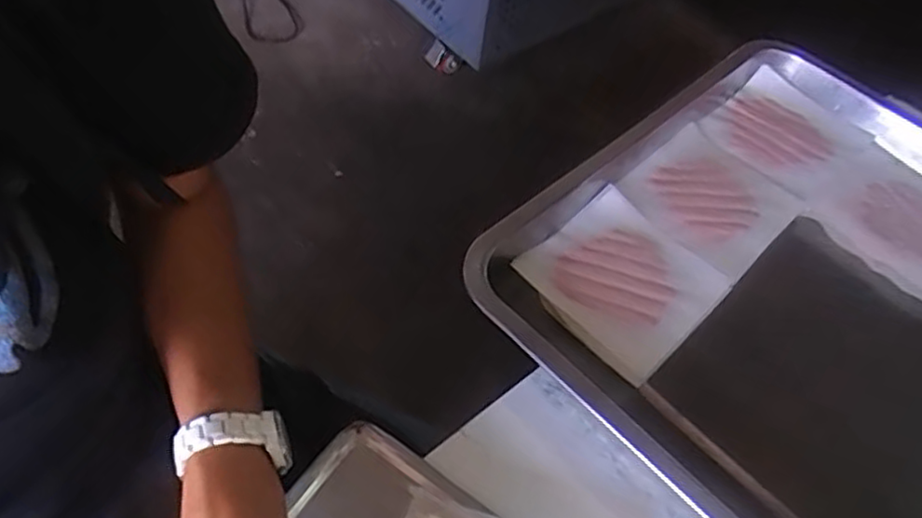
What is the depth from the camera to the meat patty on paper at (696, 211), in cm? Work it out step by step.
Opposite edges: (647, 157), (768, 244)
Actual size across the line of sight ≈ 11.2 cm
Size in the image = √((768 - 647)² + (244 - 157)²) = 149 px
Focal length ≈ 660 px
Distance = focal length × actual size / size in the image = 660 × 11.2 / 149 = 49.6 cm
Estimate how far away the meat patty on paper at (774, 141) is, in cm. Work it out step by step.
Opposite edges: (699, 121), (870, 141)
Actual size across the line of sight ≈ 14.1 cm
Size in the image = √((870 - 699)² + (141 - 121)²) = 172 px
Distance = focal length × actual size / size in the image = 660 × 14.1 / 172 = 54.1 cm
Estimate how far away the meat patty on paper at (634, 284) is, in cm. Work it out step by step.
Opposite edges: (562, 225), (684, 338)
Actual size across the line of sight ≈ 11.3 cm
Size in the image = √((684 - 562)² + (338 - 225)²) = 166 px
Distance = focal length × actual size / size in the image = 660 × 11.3 / 166 = 44.9 cm
